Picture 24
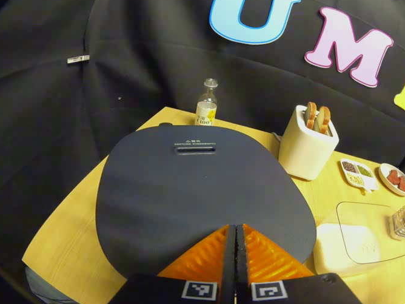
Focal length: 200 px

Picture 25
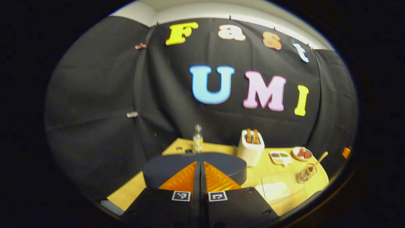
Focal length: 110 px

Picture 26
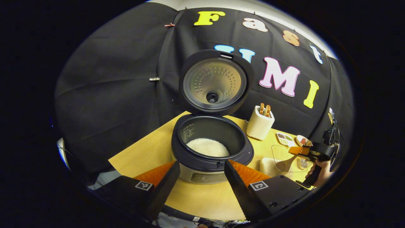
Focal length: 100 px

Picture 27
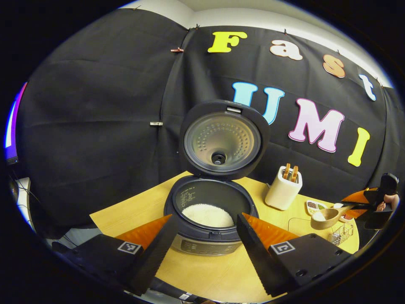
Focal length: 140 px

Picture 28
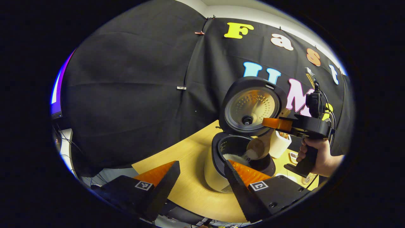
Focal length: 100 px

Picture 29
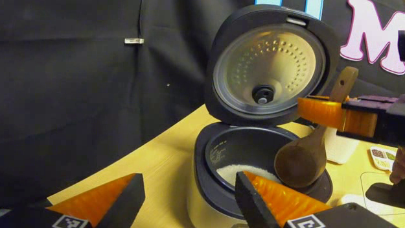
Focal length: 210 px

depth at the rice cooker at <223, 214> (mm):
233
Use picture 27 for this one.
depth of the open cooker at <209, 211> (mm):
396
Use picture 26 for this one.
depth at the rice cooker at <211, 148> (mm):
352
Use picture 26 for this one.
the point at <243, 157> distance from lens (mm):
223
